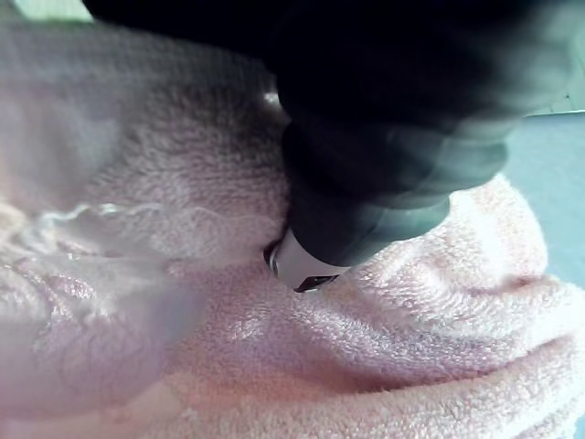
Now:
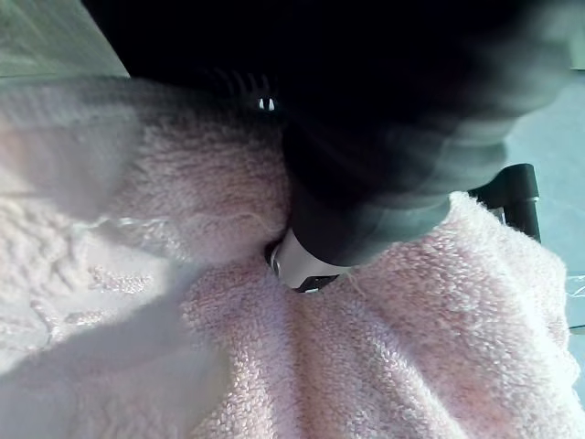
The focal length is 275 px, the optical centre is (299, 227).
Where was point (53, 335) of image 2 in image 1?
out of view
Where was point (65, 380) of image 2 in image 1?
out of view
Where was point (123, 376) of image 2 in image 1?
out of view
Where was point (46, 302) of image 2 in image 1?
out of view
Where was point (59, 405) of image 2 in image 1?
out of view
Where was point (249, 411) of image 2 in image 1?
out of view
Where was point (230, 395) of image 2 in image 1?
out of view
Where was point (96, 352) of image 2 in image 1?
out of view
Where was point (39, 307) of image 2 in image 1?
out of view
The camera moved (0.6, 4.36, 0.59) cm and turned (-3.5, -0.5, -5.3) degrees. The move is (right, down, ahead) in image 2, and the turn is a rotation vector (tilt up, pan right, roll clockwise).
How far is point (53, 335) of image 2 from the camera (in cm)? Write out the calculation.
Same point in image 1: out of view, so can't triangulate
Depth by eye ≈ 10.9 cm
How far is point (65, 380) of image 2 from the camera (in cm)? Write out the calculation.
Same point in image 1: out of view, so can't triangulate
Depth by eye ≈ 10.8 cm
